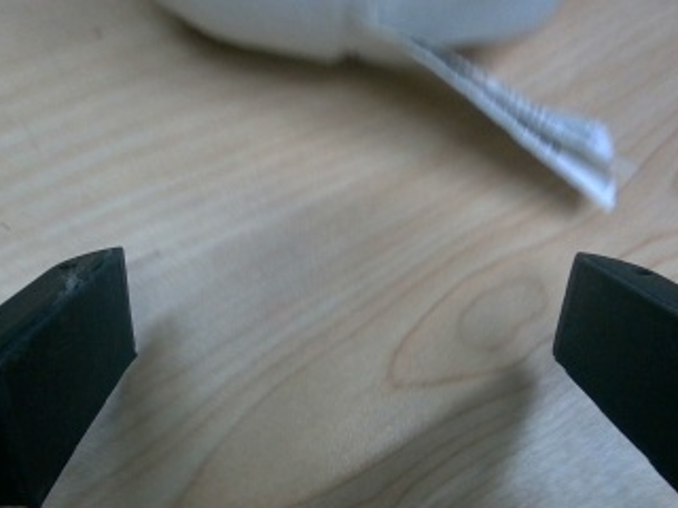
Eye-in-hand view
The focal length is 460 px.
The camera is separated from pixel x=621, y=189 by 132 millimetres.
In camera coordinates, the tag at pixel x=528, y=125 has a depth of 132 millimetres.
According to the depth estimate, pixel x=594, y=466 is 99 millimetres from the camera.
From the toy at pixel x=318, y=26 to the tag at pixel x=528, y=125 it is 64 millimetres.
